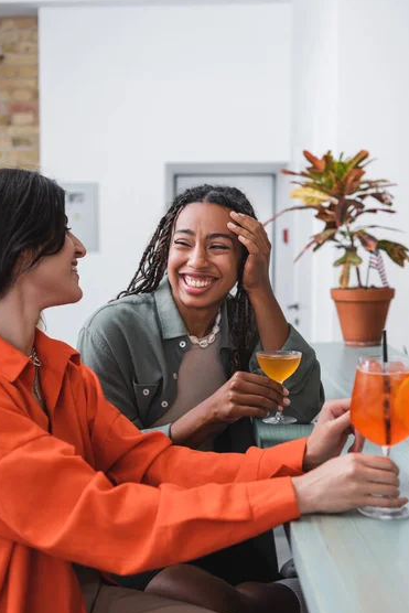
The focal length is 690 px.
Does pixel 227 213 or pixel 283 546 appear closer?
pixel 227 213

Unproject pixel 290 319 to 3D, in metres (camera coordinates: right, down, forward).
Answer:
(0.66, 0.10, 5.30)

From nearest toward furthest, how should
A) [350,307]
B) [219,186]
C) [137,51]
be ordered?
[219,186] < [350,307] < [137,51]

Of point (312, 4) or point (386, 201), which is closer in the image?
point (386, 201)

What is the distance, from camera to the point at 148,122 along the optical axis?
4959 mm

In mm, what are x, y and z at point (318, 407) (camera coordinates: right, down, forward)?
(267, 238, 1625)

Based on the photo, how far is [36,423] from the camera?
1.03 m

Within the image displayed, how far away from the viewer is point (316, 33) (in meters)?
3.67

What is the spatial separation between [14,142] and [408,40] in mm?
3134

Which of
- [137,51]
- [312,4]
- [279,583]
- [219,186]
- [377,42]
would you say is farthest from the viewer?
[137,51]

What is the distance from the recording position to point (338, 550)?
838 millimetres

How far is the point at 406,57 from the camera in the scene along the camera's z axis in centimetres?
317

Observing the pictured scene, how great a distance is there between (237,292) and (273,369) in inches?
16.7

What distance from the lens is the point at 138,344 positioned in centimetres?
165

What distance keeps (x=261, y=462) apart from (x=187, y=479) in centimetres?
14

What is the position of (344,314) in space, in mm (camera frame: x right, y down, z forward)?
(540, 32, 2660)

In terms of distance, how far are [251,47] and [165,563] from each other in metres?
4.56

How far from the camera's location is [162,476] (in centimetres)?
123

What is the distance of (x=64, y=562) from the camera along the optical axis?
101 cm

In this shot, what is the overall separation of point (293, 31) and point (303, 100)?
883 millimetres

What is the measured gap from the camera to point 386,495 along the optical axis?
0.95 meters

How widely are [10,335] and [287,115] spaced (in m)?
4.20

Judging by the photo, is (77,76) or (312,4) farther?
(77,76)
